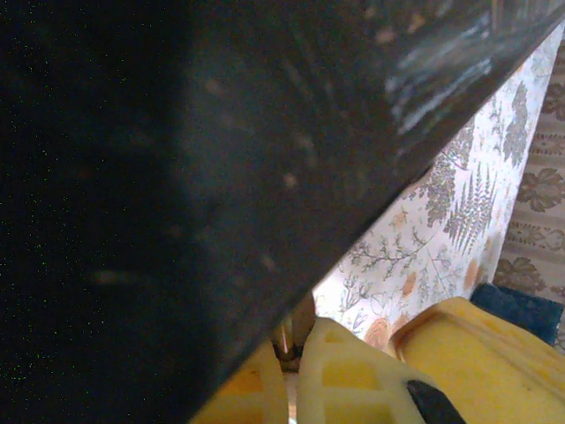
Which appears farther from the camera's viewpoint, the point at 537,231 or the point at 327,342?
the point at 537,231

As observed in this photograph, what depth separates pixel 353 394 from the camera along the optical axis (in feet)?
0.201

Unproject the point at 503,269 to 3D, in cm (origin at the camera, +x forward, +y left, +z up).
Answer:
(53.6, -34.3, -9.0)

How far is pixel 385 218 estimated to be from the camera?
0.214 m

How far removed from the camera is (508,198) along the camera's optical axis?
0.457 meters

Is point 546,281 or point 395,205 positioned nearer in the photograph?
point 395,205

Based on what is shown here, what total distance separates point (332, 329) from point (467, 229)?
12.53 inches

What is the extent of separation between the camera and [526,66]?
37.8 cm

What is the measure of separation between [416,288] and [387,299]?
0.168 feet

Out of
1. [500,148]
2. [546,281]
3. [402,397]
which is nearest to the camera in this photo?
[402,397]

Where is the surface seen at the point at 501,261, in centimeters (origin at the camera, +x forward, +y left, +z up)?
(53.8, -34.2, -7.8)

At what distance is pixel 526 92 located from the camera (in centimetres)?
40.3

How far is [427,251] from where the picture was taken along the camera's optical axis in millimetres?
281

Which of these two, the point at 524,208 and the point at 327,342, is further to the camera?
the point at 524,208

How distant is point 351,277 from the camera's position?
20.1 cm

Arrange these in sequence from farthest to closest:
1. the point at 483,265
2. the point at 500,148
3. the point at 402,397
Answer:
the point at 483,265, the point at 500,148, the point at 402,397

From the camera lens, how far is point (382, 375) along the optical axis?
6.6 centimetres

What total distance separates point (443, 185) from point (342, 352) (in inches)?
9.39

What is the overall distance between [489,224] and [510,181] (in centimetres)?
8.0

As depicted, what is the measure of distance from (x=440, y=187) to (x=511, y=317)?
0.736 ft

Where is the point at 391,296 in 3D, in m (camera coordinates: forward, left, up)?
(0.249, -0.077, -0.061)

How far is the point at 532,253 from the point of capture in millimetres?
514
